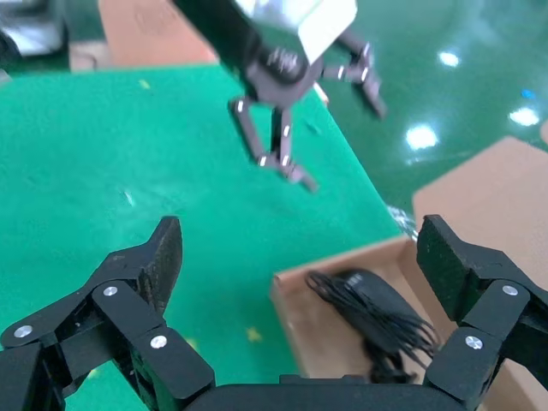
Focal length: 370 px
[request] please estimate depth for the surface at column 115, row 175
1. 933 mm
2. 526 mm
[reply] 2. 526 mm
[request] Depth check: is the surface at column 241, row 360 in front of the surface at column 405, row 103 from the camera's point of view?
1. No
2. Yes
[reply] 2. Yes
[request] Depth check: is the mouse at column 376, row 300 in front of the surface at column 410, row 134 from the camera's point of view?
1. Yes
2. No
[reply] 1. Yes
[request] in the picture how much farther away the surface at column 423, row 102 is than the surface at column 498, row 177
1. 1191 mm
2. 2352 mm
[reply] 1. 1191 mm
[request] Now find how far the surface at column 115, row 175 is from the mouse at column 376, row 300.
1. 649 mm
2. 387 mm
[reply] 2. 387 mm
